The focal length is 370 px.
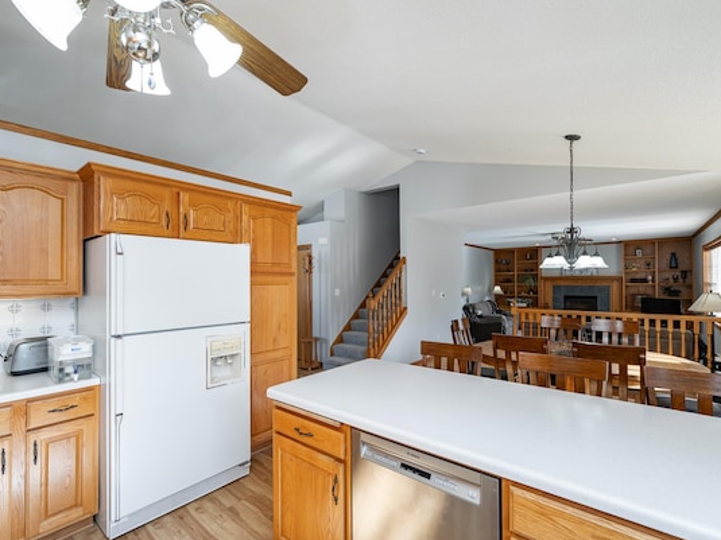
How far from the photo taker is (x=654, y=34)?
1394 mm

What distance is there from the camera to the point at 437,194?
18.8 ft

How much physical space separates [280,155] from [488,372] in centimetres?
337

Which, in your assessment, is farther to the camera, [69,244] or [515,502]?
[69,244]

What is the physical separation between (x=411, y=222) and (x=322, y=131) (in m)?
2.28

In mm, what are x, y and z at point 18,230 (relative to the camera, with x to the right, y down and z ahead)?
(-1993, -226, 2133)

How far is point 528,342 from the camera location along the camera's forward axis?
2797 millimetres

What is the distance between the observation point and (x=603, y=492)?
0.98 meters

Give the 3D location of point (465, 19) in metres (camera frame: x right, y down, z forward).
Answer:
(0.41, -0.98, 1.49)

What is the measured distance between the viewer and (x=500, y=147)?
11.8 ft

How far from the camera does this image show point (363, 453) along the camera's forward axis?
1490 mm

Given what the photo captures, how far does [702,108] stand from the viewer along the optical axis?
6.47 feet

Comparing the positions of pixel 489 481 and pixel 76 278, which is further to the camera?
pixel 76 278

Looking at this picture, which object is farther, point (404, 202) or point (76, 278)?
point (404, 202)

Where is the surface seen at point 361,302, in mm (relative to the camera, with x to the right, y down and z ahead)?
(14, 587, 6736)

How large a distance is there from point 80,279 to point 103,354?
554 mm

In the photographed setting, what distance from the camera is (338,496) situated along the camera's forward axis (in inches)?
61.1

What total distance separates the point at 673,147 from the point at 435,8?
2.32 meters

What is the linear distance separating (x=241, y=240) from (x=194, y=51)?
135cm

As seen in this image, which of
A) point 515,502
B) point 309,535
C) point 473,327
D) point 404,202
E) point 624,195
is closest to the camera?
point 515,502

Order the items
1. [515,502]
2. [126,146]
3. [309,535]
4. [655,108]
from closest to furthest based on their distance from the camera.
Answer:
[515,502] < [309,535] < [655,108] < [126,146]

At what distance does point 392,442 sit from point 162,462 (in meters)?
1.71

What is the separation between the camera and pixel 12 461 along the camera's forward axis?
1884mm
